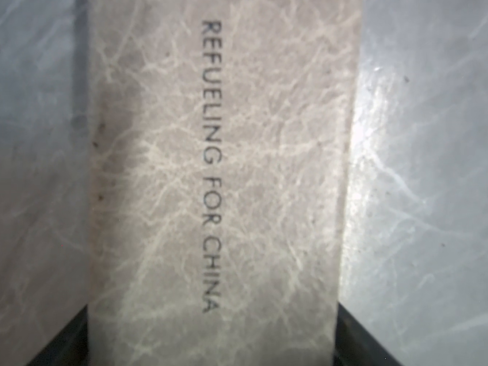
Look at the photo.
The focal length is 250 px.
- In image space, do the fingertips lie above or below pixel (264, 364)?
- Above
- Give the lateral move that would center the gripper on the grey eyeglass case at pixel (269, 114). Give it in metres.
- Right 0.014 meters
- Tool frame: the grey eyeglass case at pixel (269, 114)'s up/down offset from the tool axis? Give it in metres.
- Up 0.070 meters
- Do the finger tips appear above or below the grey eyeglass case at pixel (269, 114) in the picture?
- Below
